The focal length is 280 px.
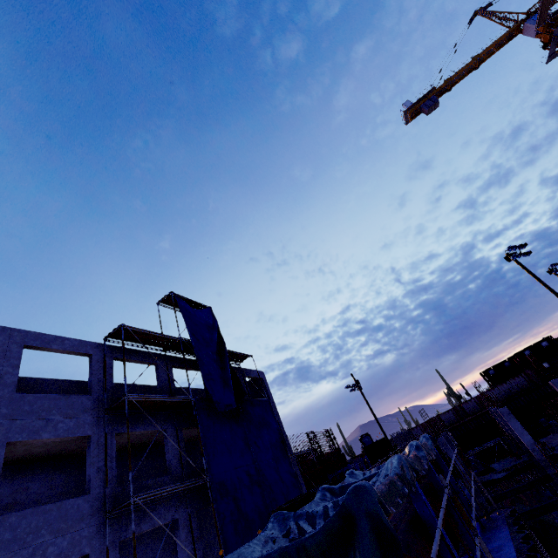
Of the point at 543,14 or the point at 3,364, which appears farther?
the point at 543,14

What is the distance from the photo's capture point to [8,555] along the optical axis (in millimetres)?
8500

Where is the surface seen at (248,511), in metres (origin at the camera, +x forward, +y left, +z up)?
(14.34, 1.55, -11.94)

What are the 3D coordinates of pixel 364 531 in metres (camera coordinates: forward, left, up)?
(2.17, -0.67, -1.96)

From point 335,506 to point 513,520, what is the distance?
448cm

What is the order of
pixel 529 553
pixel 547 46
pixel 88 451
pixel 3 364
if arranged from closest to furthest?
1. pixel 529 553
2. pixel 3 364
3. pixel 88 451
4. pixel 547 46

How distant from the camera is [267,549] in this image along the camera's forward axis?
143 inches

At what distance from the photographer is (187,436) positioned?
64.5 feet

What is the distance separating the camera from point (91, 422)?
12.6m

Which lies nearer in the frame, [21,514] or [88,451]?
[21,514]

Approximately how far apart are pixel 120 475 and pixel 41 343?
29.5 feet

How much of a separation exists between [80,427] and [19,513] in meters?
3.18

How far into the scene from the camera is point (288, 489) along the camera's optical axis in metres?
17.7

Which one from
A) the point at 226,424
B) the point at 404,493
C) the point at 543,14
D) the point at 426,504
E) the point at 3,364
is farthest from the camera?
the point at 543,14

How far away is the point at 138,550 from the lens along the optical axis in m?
14.5

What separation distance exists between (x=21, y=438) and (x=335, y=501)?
40.7ft

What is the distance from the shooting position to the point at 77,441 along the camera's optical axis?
13.4 meters

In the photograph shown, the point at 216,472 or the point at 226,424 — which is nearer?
the point at 216,472

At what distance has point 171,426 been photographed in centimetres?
1572

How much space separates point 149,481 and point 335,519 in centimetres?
1447

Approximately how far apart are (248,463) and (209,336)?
8.47m

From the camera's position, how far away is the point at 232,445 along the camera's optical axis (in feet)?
53.1

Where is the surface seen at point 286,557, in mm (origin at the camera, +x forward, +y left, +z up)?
(2521, -67, -2518)
